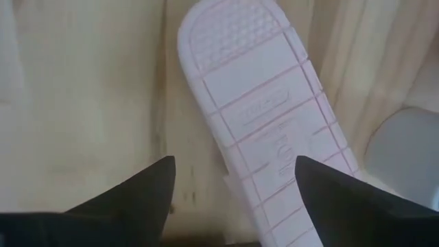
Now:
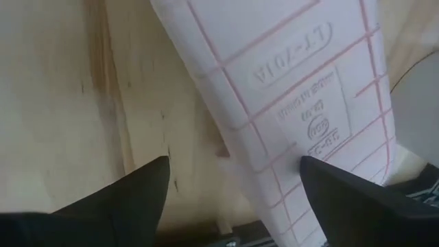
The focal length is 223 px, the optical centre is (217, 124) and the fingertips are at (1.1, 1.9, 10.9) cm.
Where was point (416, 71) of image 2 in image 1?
[386, 123]
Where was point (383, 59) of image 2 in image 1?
[331, 112]
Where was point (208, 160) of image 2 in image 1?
[216, 180]
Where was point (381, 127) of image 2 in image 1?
[342, 160]
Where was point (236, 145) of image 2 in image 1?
[228, 158]
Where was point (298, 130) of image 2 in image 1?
[270, 154]
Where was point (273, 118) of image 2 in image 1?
[251, 144]
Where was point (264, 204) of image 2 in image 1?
[248, 205]
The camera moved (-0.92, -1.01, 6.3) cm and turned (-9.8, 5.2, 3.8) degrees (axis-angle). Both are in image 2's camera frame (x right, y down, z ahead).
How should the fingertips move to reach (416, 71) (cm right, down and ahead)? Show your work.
Same point in image 1: (386, 123)
Lens distortion: small
With the camera's turn undone = (386, 123) rotated by (9.8, -5.2, -3.8) degrees = (357, 76)
Parallax in x = 357 − 416 = -59 px
Pixels from centre = 357 − 217 = 140 px
Depth = (focal length × move right − pixels from centre × move ahead) ÷ parallax = (223 × (-0.92) − 140 × 6.3) ÷ (-59) = (-205.16 − 882) ÷ (-59) = -1087.16 ÷ (-59) = 18.4 cm
Right of the camera ≈ 16.6 cm
Down from the camera ≈ -4.5 cm
Offset = (right, down, depth) − fingertips = (16.6, -4.5, 18.4) − (1.1, 1.9, 10.9) = (15.5, -6.4, 7.5) cm
Between the fingers? no
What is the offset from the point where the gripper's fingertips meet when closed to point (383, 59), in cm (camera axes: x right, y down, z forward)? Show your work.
Same point in image 1: (331, 112)
Lens distortion: small
With the camera's turn undone = (331, 112) rotated by (9.8, -5.2, -3.8) degrees = (307, 67)
Parallax in x = 307 − 383 = -76 px
Pixels from centre = 307 − 217 = 90 px
Depth = (focal length × move right − pixels from centre × move ahead) ÷ parallax = (223 × (-0.92) − 90 × 6.3) ÷ (-76) = (-205.16 − 567) ÷ (-76) = -772.16 ÷ (-76) = 10.2 cm
Right of the camera = (x − centre x) × depth ÷ focal length = (383 − 217) × 10.2 ÷ 223 = 7.6 cm
Down from the camera = (y − centre y) × depth ÷ focal length = (59 − 124) × 10.2 ÷ 223 = -3.0 cm
Offset = (right, down, depth) − fingertips = (7.6, -3.0, 10.2) − (1.1, 1.9, 10.9) = (6.5, -4.9, -0.7) cm
Between the fingers? no
